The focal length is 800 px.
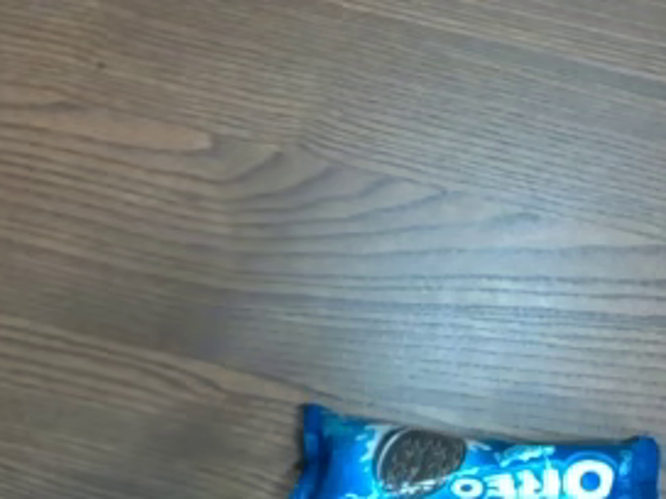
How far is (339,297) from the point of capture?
1.435 ft

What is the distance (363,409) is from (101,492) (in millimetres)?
147

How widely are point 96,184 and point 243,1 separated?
13.1 cm

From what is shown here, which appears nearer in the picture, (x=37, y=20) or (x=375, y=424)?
(x=375, y=424)

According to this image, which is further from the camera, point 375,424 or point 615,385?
point 615,385

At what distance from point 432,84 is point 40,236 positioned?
232mm

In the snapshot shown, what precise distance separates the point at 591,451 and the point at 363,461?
116 millimetres

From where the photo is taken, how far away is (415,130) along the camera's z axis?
44.9 centimetres

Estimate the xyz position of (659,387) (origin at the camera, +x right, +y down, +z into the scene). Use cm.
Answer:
(18.3, 7.8, 43.8)

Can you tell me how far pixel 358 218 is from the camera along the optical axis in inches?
17.41

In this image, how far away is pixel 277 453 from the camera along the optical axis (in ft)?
1.401

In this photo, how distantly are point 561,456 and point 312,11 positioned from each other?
0.277 m

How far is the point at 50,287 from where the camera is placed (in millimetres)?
432

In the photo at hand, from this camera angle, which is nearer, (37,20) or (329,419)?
(329,419)

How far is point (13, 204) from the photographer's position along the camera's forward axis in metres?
0.436

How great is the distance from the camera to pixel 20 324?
16.90 inches

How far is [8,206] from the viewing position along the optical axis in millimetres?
436

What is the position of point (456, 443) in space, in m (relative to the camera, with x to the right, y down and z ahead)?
(0.063, 0.099, 0.398)

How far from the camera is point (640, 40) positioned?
18.11 inches

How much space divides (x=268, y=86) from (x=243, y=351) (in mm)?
147

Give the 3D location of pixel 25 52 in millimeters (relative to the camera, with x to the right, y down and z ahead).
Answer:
(-170, -108, 445)
